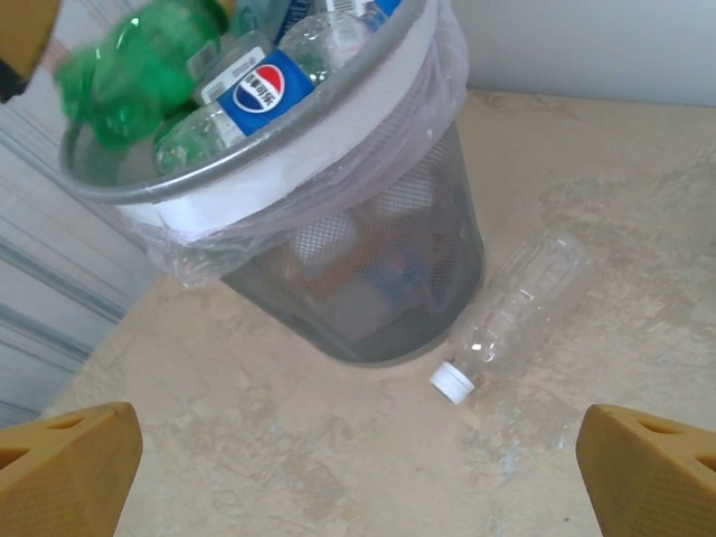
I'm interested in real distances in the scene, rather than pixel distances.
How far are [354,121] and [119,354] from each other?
0.540 meters

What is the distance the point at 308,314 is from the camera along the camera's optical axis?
1.089 feet

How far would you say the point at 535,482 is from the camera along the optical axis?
0.320 m

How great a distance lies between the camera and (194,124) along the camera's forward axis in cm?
23.0

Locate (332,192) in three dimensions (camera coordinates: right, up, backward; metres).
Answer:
(-0.011, 0.037, -0.223)

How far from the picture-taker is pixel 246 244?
0.233 metres

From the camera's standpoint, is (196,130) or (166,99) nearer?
(196,130)

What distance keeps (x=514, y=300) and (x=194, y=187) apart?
252mm

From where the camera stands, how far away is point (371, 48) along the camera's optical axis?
0.194 meters

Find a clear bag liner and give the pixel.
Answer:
(280, 191)

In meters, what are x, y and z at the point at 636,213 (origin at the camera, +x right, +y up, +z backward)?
(0.258, 0.048, -0.401)

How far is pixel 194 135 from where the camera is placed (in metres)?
0.227

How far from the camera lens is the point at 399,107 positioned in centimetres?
22.0

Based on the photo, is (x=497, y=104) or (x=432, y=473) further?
(x=497, y=104)

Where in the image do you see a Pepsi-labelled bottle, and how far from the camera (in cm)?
(263, 90), 21.6 cm

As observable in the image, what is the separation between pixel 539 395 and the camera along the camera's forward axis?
13.84 inches

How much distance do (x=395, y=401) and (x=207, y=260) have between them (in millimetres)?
238

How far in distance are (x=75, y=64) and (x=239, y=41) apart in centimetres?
10.8

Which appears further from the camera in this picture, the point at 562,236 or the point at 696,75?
the point at 696,75
